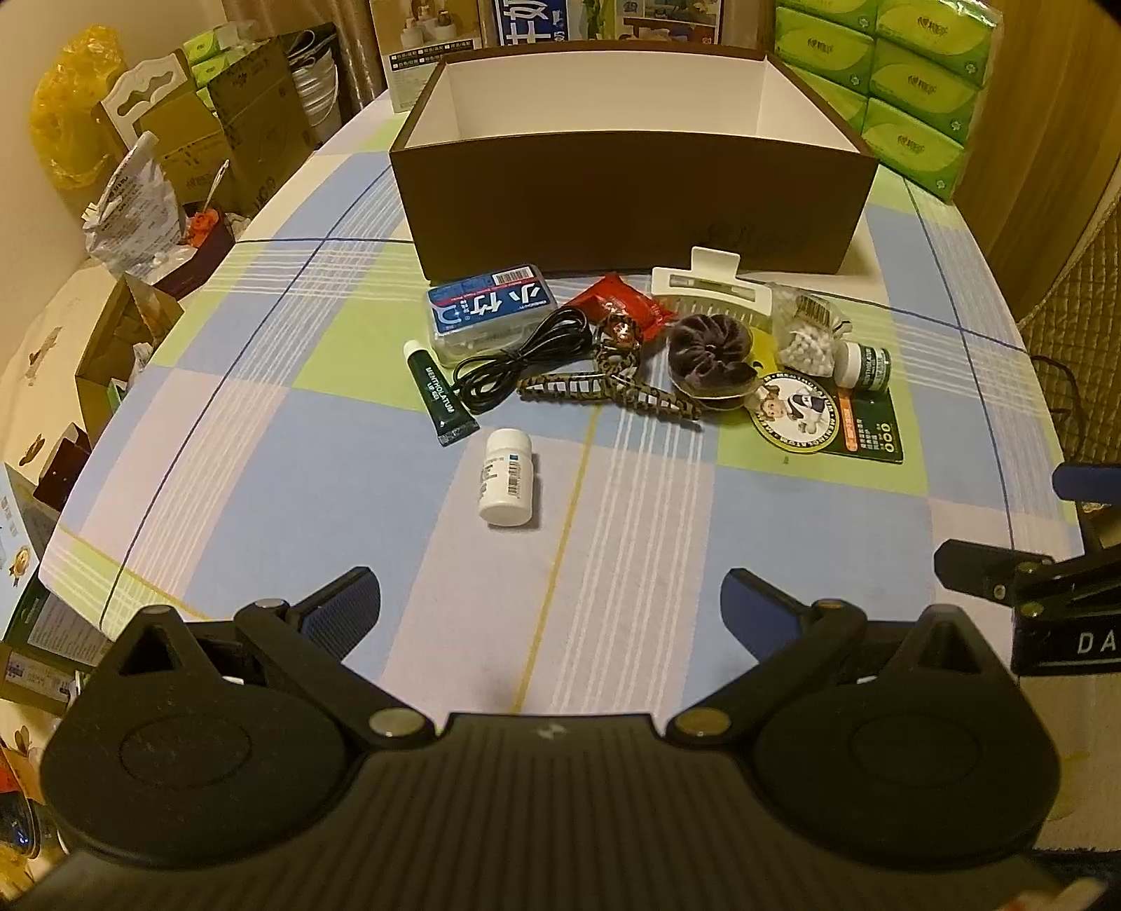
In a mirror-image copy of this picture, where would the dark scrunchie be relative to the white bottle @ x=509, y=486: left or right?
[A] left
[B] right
A
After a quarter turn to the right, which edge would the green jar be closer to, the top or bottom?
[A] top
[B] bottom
B
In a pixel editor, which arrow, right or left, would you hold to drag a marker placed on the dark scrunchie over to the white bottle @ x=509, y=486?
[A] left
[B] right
A
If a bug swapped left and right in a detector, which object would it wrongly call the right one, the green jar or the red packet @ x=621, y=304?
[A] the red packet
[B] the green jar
A
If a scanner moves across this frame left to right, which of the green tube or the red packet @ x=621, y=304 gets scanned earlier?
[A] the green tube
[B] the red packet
A
